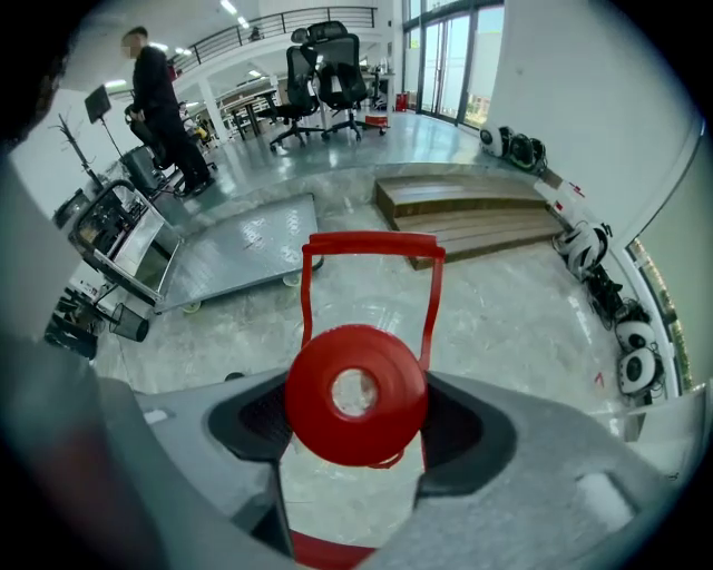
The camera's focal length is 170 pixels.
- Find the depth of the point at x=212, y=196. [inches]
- Looks like 39.9 in.
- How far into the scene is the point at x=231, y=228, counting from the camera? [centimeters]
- I'd estimate 90.8 cm.
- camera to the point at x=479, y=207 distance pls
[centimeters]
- It's 100.3 cm away.
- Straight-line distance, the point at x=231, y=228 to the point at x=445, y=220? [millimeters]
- Close to 1367 mm.
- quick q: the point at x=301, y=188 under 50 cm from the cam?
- No
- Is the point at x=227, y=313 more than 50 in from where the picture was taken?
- No
